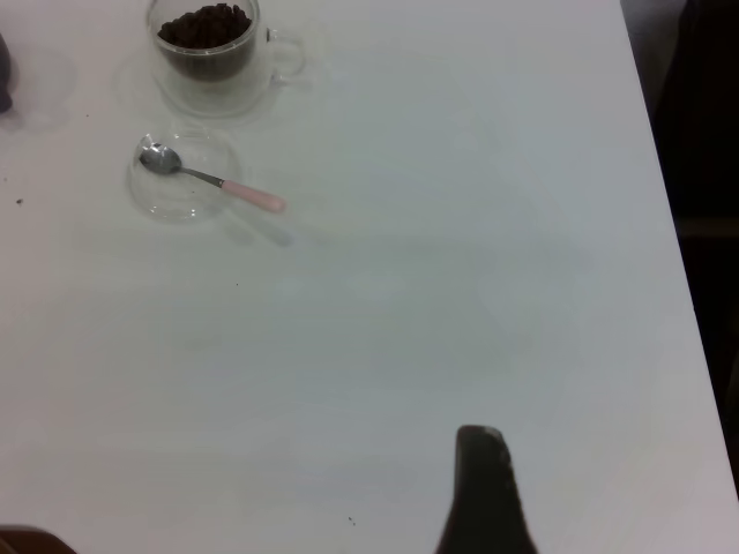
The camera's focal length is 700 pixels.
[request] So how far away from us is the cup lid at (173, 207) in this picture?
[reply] approx. 21.7in
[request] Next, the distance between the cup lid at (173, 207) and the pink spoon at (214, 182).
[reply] approx. 1.5in
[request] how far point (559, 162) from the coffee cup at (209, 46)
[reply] approx. 11.8in
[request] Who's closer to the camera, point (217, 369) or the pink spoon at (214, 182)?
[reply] point (217, 369)
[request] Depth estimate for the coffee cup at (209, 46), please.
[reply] approx. 21.9in
